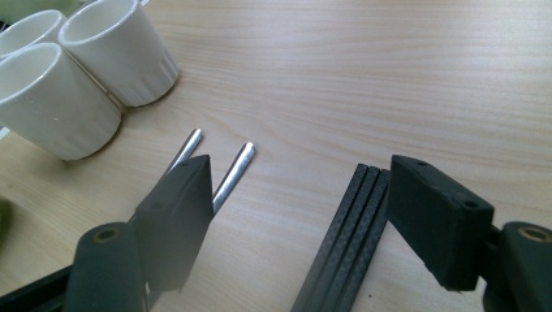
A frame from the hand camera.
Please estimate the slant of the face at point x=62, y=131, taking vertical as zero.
~0°.
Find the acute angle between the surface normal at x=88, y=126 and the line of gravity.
~88°.
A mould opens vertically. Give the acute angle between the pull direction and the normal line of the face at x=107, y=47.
~87°.
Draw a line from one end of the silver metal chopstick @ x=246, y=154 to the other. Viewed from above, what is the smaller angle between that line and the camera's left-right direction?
~61°.
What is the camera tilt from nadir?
~36°.
